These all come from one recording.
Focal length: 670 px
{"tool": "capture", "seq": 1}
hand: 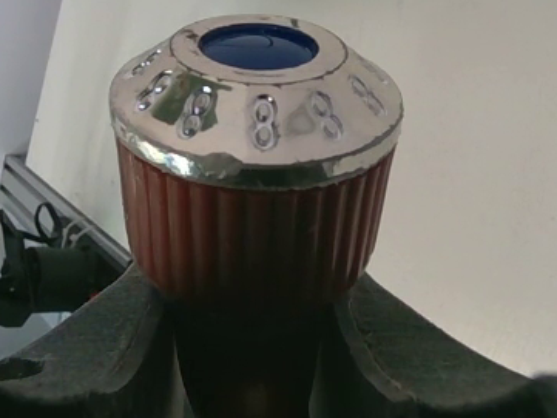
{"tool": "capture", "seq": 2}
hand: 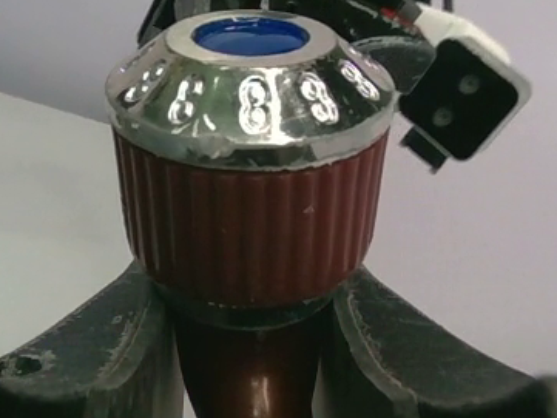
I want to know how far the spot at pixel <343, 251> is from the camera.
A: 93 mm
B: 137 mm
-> A
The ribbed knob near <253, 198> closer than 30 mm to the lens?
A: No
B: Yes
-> A
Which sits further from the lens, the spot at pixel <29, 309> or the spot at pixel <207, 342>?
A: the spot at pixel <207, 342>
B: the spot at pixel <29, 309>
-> B
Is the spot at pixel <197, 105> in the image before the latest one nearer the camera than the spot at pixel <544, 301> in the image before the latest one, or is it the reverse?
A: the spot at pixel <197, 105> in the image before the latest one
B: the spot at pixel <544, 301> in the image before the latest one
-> A
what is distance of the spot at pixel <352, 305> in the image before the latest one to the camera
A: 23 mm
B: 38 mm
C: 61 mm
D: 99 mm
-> D
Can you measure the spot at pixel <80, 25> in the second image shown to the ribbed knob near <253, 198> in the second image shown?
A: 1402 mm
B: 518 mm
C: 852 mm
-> C
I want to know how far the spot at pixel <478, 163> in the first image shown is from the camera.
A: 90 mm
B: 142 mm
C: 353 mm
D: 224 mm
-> C
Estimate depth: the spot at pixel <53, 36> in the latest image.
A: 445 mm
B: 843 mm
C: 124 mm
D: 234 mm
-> B
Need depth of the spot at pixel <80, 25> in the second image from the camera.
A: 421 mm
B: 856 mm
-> B
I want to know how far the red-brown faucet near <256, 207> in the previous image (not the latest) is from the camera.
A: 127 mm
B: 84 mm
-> B
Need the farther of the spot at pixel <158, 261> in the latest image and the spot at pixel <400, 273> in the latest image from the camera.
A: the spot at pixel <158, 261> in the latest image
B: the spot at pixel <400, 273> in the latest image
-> B
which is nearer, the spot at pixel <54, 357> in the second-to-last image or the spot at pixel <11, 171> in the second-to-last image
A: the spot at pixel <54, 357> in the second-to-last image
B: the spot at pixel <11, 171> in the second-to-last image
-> A
